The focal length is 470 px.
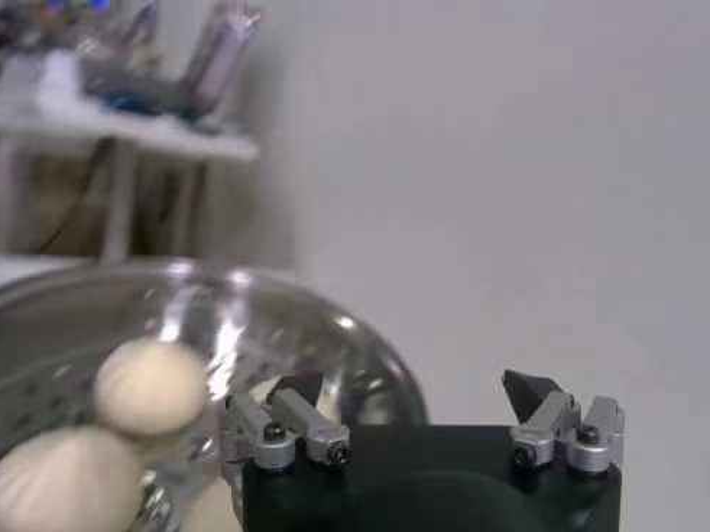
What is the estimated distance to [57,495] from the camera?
0.800ft

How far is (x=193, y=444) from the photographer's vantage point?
1.116ft

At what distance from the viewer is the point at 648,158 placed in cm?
40.8

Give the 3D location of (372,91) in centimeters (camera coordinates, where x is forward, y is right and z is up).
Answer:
(80.7, 3.1, 29.7)

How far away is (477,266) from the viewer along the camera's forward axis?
57.8 cm

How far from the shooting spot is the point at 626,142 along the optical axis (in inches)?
16.79

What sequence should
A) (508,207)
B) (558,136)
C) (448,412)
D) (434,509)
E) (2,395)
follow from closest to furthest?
(434,509) → (2,395) → (558,136) → (508,207) → (448,412)

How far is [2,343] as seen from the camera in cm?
33.1

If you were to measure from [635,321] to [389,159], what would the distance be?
0.451 m

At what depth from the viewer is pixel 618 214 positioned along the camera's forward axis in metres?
0.429

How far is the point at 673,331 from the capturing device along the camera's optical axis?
1.248ft

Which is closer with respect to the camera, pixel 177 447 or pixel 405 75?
pixel 177 447

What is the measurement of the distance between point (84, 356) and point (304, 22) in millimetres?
912

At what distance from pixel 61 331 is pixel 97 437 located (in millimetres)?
134

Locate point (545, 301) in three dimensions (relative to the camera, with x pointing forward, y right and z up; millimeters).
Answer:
(491, 205, -38)

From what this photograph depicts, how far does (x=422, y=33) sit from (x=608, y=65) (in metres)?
0.329

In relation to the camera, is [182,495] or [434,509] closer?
[434,509]

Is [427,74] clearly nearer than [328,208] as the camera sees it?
Yes

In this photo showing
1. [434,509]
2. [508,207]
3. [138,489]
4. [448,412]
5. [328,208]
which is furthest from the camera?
[328,208]

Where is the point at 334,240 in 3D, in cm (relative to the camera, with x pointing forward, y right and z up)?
(88.0, -3.5, 4.7)

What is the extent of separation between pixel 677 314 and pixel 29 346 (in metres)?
0.505

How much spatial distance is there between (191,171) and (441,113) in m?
1.151

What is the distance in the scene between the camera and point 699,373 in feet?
1.185
